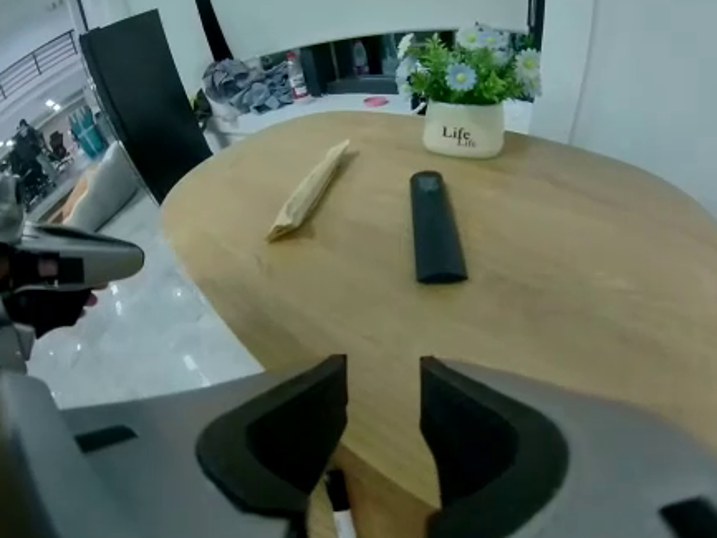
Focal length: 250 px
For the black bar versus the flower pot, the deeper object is the flower pot.
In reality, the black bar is 4.2 centimeters wide.
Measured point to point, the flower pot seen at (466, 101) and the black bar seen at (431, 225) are 19.5 centimeters apart.
